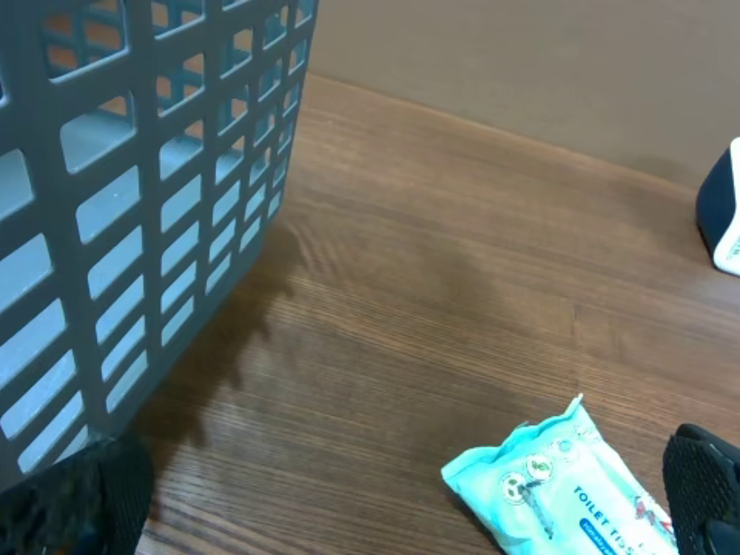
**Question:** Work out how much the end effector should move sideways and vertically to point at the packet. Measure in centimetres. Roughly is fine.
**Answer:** Right: 6 cm; down: 11 cm

